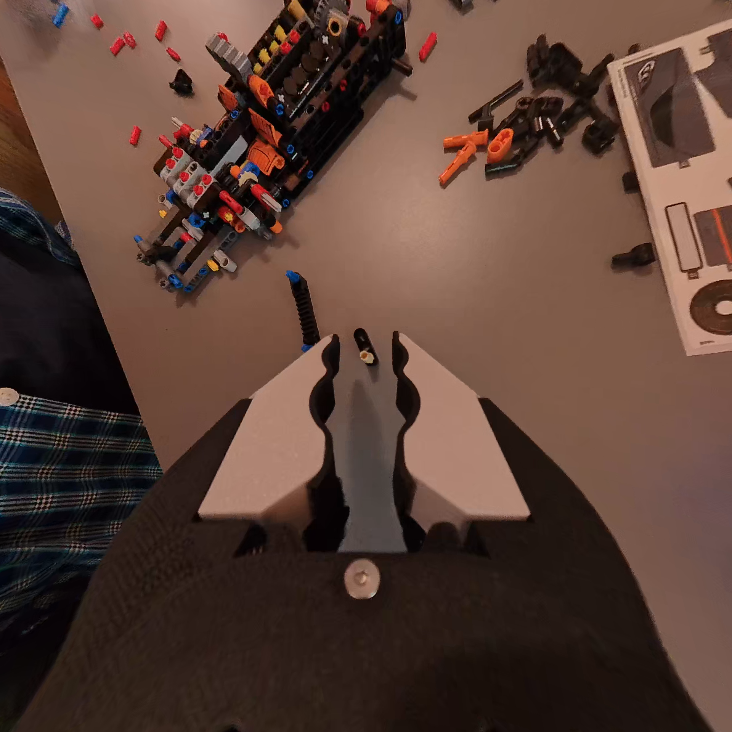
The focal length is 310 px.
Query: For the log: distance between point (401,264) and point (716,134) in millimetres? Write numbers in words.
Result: One hundred fifty-one millimetres
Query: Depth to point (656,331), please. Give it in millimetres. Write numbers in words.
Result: One hundred thirty-nine millimetres
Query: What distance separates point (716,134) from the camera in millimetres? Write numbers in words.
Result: One hundred thirty-nine millimetres
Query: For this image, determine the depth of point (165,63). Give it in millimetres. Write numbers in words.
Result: Two hundred sixty-six millimetres
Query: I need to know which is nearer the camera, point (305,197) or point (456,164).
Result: Point (456,164)
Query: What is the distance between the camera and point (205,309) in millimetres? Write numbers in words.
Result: Two hundred fifteen millimetres
